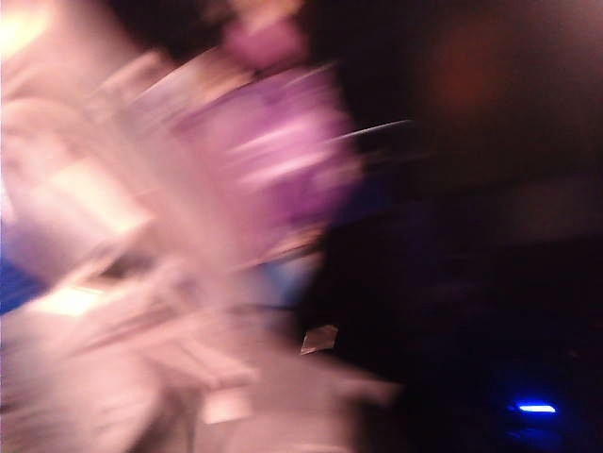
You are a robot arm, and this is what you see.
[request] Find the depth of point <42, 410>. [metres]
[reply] about 0.133m
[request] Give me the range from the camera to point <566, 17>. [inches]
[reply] about 13.6in
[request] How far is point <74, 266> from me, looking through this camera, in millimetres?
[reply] about 161mm
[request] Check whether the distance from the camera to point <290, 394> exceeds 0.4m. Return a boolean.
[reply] false
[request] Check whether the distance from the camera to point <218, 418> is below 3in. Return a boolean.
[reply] false
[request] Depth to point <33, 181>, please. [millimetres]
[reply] about 154mm
